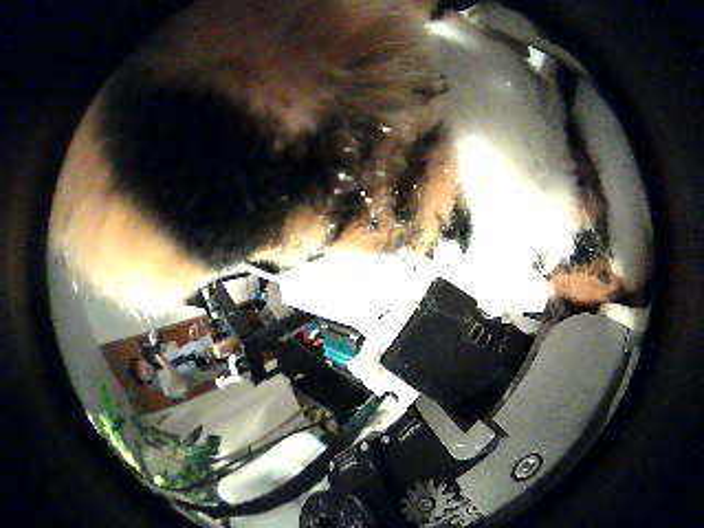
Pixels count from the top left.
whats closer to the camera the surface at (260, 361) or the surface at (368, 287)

The surface at (368, 287).

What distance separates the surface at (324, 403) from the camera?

40.7 inches.

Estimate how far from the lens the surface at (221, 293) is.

39.1 inches.

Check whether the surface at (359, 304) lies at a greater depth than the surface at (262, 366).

Nope.

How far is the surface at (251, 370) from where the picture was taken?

29.5 inches.

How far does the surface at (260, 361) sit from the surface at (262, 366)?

2.2 inches.

